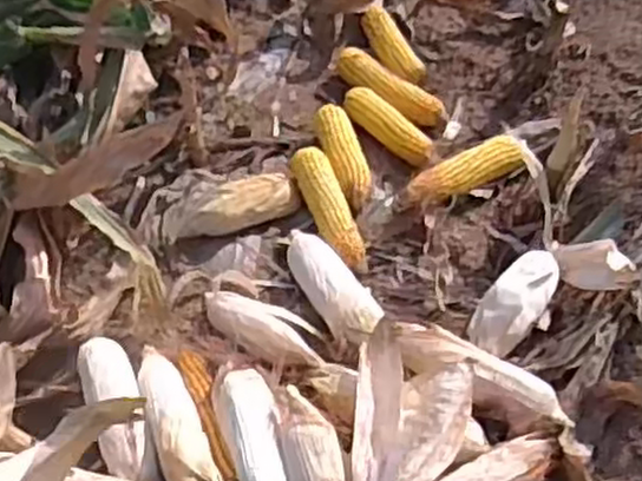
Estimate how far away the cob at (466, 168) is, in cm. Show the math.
Edge pixels: (408, 197), (526, 144)
Real size ≈ 18.7 cm
Apparent size = √((526 - 408)² + (197 - 144)²) = 129 px
Focal length ≈ 870 px
Depth = focal length × real size / apparent size = 870 × 18.7 / 129 = 126.1 cm
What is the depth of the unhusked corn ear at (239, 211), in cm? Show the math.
Edge pixels: (163, 218), (300, 196)
Real size ≈ 19.9 cm
Apparent size = √((300 - 163)² + (218 - 196)²) = 139 px
Depth = focal length × real size / apparent size = 870 × 19.9 / 139 = 124.6 cm
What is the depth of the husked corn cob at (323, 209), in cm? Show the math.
Edge pixels: (302, 148), (356, 270)
Real size ≈ 19.4 cm
Apparent size = √((356 - 302)² + (270 - 148)²) = 133 px
Depth = focal length × real size / apparent size = 870 × 19.4 / 133 = 126.9 cm
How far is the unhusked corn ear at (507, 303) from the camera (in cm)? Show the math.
Edge pixels: (553, 253), (476, 346)
Real size ≈ 16.2 cm
Apparent size = √((553 - 476)² + (346 - 253)²) = 121 px
Depth = focal length × real size / apparent size = 870 × 16.2 / 121 = 116.5 cm
